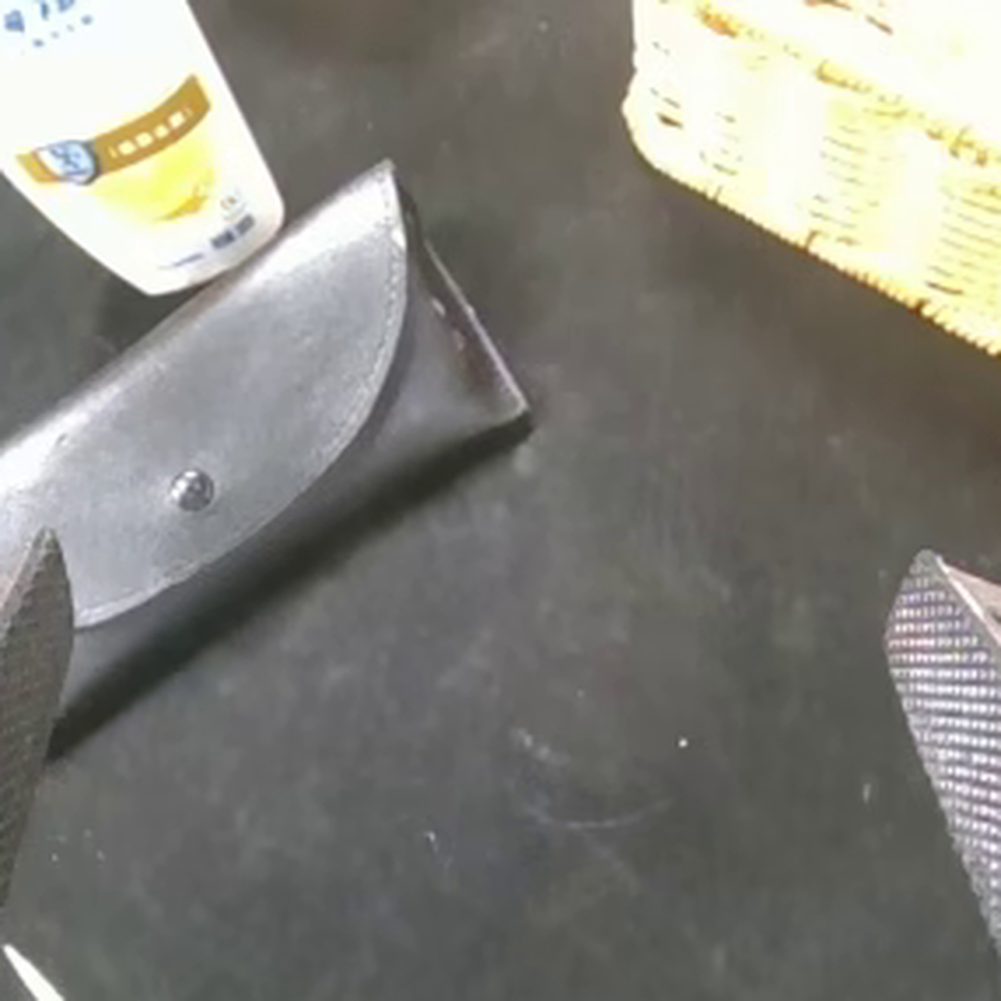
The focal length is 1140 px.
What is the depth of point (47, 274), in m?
0.34
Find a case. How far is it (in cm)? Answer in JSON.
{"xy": [208, 439], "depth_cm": 26.9}
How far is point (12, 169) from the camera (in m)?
0.28
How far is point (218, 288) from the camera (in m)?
0.28
